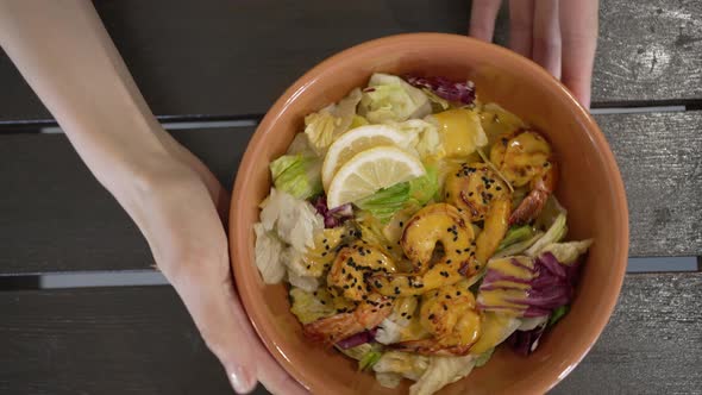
Input: How much is the width of the grilled shrimp @ column 426, row 252? [m] Return JSON.
Output: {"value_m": 0.044}
Input: Based on this photo, what's the distance between the lemon slice @ column 371, row 174 and the shrimp tail @ column 349, row 323? [m] Return JSON.
Output: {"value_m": 0.088}
Input: What's the biggest dimension of the shrimp tail @ column 349, row 323? [m] Return JSON.
Output: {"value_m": 0.053}
